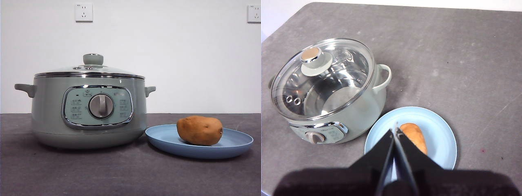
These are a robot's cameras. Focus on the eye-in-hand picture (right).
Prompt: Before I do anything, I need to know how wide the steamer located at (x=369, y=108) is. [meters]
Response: Around 0.235 m, I'd say.

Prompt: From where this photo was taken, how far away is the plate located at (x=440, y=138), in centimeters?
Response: The camera is 42.3 cm from the plate located at (x=440, y=138).

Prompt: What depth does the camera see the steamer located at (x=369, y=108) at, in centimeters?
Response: Roughly 41.2 cm.

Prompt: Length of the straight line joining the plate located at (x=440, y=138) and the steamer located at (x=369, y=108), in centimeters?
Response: About 17.7 cm, straight-line.

